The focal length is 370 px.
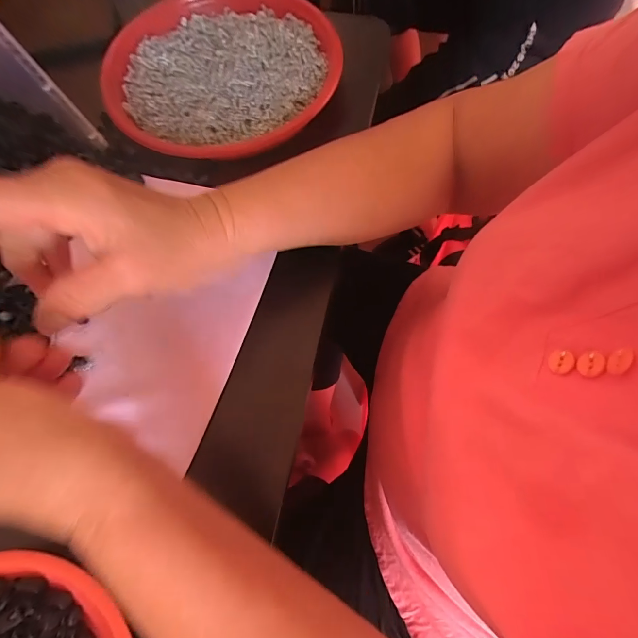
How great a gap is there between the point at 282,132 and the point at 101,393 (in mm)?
274

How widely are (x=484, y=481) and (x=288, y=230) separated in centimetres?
20.6

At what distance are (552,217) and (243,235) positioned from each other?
19.0 centimetres

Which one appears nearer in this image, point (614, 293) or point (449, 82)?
point (614, 293)

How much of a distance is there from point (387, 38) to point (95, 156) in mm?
382

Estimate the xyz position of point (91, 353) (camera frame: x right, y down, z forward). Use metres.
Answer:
(-0.182, 0.030, 0.311)

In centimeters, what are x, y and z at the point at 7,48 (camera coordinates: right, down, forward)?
(-22.7, -19.6, 30.5)

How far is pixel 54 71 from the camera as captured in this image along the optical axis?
0.45 m

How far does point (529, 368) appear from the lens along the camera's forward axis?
7.27 inches

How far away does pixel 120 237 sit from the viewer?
0.683ft

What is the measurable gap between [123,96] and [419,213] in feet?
1.06

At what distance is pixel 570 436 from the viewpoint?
0.493ft

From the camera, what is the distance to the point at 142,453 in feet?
0.61

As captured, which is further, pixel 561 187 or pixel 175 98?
pixel 175 98

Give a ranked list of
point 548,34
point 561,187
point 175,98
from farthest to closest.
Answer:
point 548,34 > point 175,98 > point 561,187

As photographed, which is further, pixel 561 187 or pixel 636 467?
pixel 561 187

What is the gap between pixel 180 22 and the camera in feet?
1.47

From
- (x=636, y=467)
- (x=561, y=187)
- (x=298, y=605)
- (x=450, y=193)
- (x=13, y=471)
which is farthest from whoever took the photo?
(x=450, y=193)

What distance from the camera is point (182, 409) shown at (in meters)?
0.29

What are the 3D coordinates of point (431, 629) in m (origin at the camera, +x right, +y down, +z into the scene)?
(0.111, 0.306, 0.336)

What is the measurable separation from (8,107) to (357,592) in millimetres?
570

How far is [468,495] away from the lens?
0.575 feet

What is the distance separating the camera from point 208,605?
0.16 m
